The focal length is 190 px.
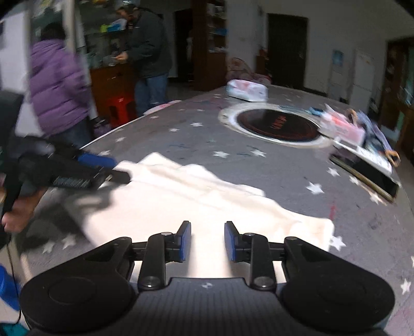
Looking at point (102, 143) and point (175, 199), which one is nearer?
point (175, 199)

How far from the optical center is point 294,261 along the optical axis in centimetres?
6.5

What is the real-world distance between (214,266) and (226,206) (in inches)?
3.12

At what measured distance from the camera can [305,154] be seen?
0.332 meters

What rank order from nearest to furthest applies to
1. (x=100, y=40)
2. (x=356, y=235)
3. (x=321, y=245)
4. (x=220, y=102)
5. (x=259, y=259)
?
1. (x=259, y=259)
2. (x=321, y=245)
3. (x=356, y=235)
4. (x=220, y=102)
5. (x=100, y=40)

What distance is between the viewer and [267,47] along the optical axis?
3.686 m

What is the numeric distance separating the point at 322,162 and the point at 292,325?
0.341 m

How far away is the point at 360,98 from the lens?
2.870 metres

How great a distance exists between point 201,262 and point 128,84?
7.576 ft

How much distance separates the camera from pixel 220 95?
2.236 ft

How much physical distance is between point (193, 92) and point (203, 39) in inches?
44.18

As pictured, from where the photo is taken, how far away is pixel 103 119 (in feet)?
5.133

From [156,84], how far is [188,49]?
8.992 ft

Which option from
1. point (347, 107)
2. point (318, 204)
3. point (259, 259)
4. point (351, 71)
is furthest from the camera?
point (351, 71)

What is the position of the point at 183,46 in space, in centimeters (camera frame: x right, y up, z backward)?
(-58.7, 320.8, -382.4)

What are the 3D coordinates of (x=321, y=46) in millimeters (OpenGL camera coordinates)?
(2646, 3073, -3047)

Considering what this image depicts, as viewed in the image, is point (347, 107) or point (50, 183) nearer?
point (50, 183)

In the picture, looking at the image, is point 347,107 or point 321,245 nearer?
point 321,245

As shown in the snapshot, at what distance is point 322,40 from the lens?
2.935m

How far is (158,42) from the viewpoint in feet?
3.868

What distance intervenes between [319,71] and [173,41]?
12.035 feet

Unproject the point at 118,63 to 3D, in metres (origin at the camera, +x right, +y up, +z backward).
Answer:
(-1.002, 1.290, -1.698)

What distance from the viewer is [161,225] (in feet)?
0.591
